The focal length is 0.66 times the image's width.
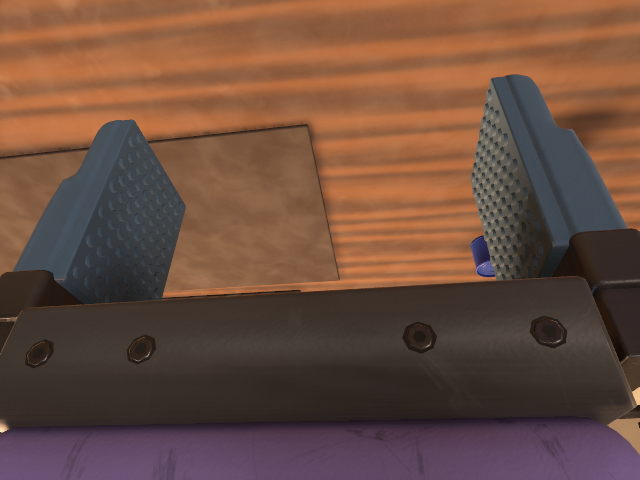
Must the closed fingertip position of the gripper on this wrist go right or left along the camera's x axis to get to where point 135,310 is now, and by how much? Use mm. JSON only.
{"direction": "left", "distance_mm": 29}

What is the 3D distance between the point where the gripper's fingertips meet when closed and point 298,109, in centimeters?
39.2

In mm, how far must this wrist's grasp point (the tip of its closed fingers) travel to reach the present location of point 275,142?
417

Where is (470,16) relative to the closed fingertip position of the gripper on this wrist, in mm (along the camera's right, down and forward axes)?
(146, -187, 282)

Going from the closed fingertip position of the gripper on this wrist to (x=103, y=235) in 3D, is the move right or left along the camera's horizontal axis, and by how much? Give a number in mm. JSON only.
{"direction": "left", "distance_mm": 49}

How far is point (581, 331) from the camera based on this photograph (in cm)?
6.0

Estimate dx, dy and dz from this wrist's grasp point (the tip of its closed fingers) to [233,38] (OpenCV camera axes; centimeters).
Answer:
(-8.5, -17.6, 30.3)

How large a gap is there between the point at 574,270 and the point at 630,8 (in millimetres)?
466

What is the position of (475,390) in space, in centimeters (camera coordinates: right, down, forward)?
(2.1, 2.0, 5.7)

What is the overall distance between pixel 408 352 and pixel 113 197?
83mm

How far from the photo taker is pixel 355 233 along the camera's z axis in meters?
0.690

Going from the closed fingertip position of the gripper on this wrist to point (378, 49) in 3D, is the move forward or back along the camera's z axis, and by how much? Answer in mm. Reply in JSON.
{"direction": "forward", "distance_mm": 311}

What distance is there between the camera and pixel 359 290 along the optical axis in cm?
6.9

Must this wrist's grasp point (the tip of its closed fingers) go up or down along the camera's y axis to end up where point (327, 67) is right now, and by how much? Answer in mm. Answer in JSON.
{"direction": "up", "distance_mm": 157}

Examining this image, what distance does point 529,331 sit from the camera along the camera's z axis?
0.200ft

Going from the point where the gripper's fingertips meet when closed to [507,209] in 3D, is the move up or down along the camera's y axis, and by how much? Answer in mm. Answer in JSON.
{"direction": "down", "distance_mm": 19}

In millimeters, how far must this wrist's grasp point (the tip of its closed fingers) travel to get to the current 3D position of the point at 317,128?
408

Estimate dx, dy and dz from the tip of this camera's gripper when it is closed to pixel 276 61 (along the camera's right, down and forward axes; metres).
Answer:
(-0.044, -0.161, 0.323)

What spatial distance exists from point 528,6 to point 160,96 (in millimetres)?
390

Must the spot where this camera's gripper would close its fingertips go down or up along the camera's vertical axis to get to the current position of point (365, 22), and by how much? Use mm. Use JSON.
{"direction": "up", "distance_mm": 184}
